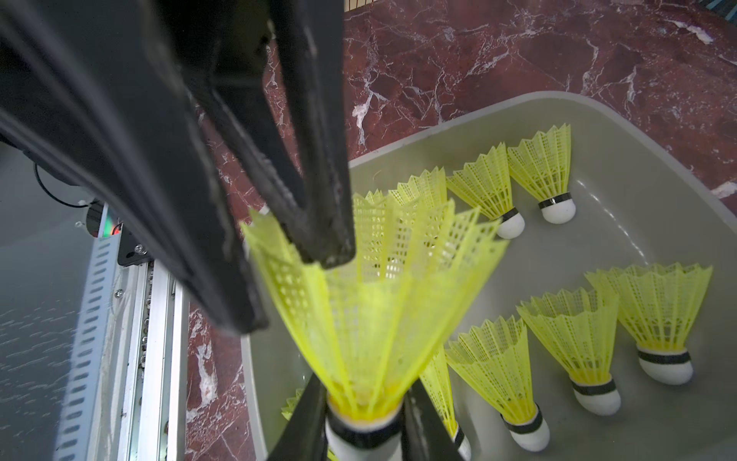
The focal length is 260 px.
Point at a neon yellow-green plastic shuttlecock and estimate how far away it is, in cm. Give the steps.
Location: (541, 156)
Edge pixels: (538, 131), (543, 216)
Size in pixels = sqrt((543 - 538)^2 + (216 - 131)^2) = 85 px
Physical size: about 7.4 cm
Distance = focal length * physical size / size in pixels = 260 * 7.4 / 85 = 22.6 cm
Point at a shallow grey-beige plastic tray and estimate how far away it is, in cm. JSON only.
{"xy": [648, 216], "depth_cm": 21.7}
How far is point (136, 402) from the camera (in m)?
0.257
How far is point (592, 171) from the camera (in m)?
0.248
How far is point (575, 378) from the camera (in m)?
0.187
